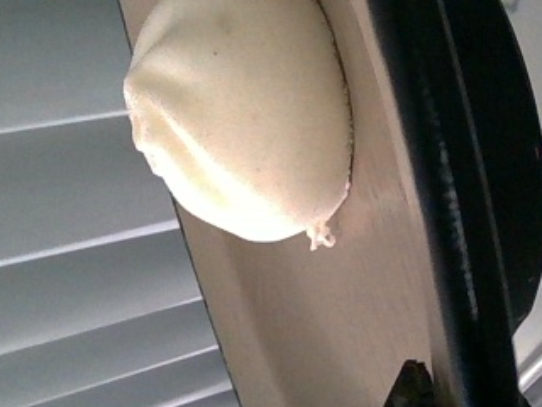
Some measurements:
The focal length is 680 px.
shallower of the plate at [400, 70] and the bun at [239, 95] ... plate
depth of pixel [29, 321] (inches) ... 28.2
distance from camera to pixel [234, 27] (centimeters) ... 13.2
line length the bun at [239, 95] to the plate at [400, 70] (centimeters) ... 7.6
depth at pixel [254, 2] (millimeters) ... 133
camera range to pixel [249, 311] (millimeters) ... 248
